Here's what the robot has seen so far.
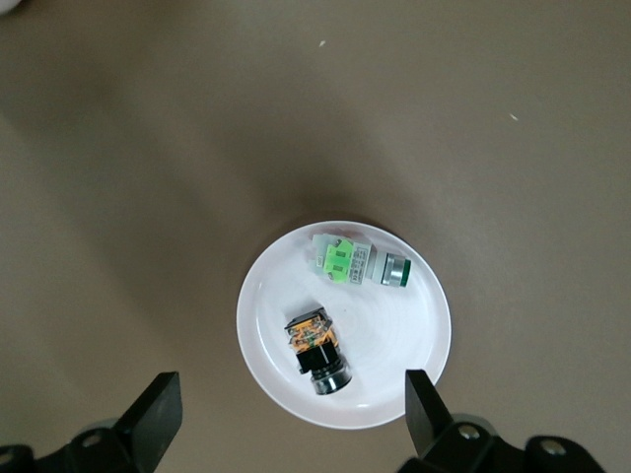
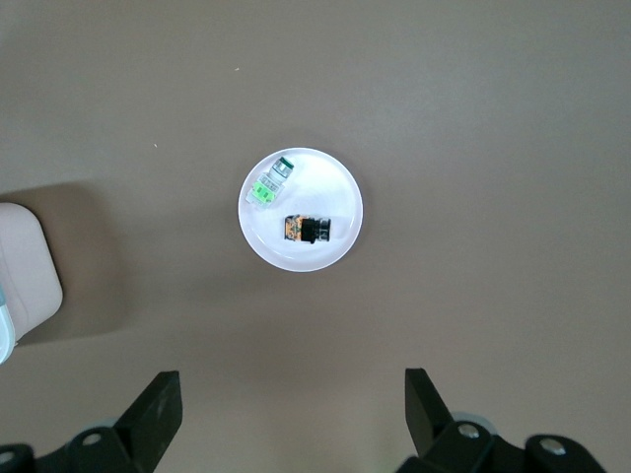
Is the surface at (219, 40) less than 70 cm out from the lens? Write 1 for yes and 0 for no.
1
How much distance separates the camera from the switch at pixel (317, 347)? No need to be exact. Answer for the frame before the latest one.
32 cm
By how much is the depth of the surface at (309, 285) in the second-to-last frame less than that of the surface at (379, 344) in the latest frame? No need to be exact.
27 cm
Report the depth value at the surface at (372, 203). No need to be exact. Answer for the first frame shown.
33 cm
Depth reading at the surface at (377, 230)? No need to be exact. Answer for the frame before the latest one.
31 cm
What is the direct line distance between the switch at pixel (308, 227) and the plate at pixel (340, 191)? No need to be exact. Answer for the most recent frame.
7 cm
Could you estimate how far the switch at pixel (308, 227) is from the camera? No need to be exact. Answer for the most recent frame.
55 cm
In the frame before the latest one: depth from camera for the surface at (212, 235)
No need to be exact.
36 cm
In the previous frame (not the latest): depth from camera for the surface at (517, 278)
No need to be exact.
31 cm
